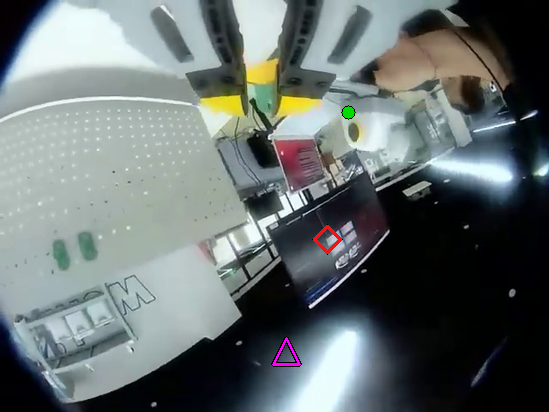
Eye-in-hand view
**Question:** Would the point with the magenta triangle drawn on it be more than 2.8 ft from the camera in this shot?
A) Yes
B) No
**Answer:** A

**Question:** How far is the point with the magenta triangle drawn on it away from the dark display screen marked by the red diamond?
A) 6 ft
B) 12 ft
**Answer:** A

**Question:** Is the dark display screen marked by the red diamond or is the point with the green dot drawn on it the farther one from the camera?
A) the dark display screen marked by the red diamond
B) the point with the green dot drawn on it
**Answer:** A

